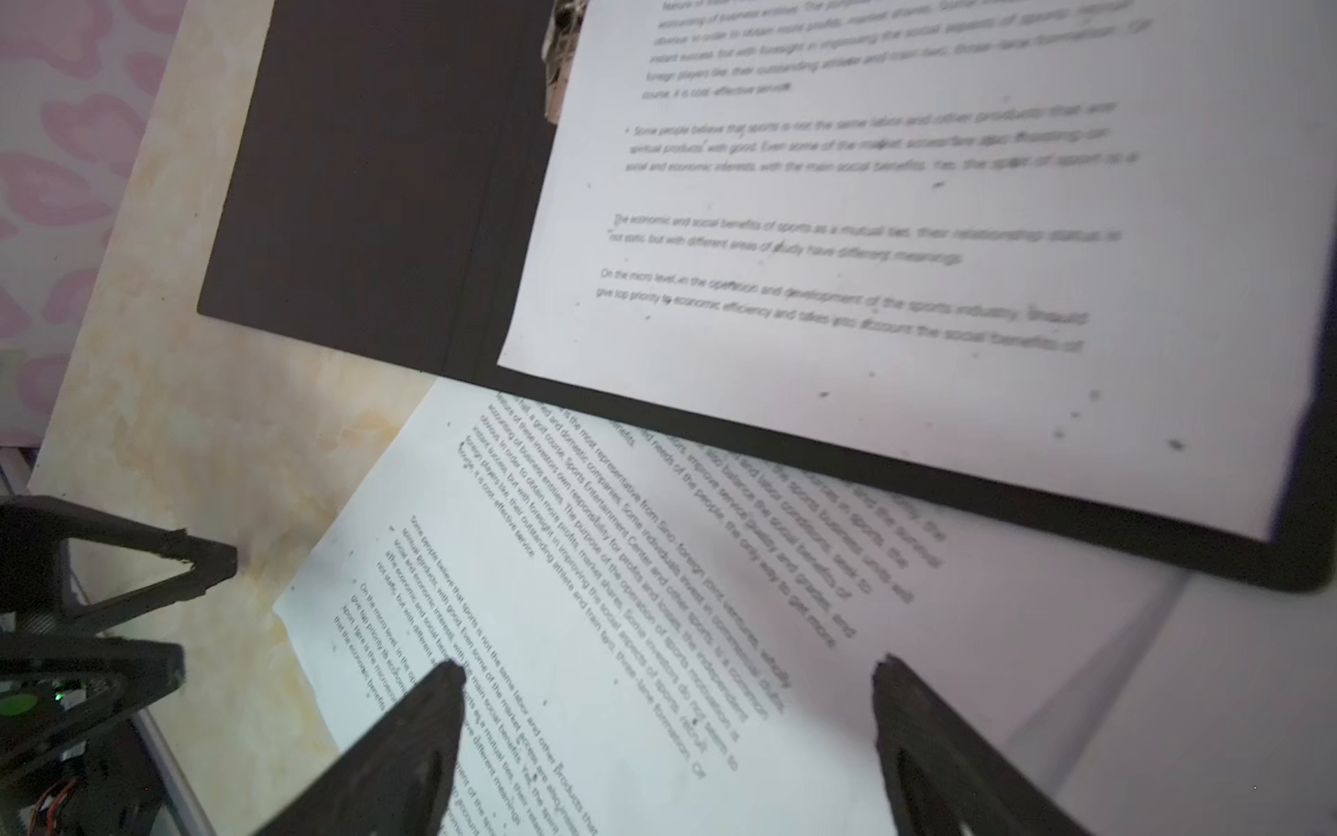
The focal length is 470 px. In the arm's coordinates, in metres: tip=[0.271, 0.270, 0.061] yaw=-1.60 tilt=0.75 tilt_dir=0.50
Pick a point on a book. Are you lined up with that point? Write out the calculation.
Book: at (930, 251)
Where the gripper would land if lowered straight down: (732, 626)
Gap right in the picture ≈ 0.060 m
Gap up in the picture ≈ 0.096 m
Picture right, in the arm's axes = (cos(yaw), sin(yaw)) = (cos(-1.60), sin(-1.60)) = (-0.029, -1.000)
Picture up, in the arm's axes = (-sin(yaw), cos(yaw)) = (1.000, -0.029)
Move = gap right · picture right + gap up · picture up = 0.060 · (-0.029, -1.000) + 0.096 · (1.000, -0.029) = (0.094, -0.063) m
New position = tip + move = (0.271, 0.270) + (0.094, -0.063) = (0.365, 0.207) m
Length of the move = √(0.094² + (-0.063)²) = 0.113 m
Lined up (within 0.02 m)? 0.113 ≥ 0.02, so no
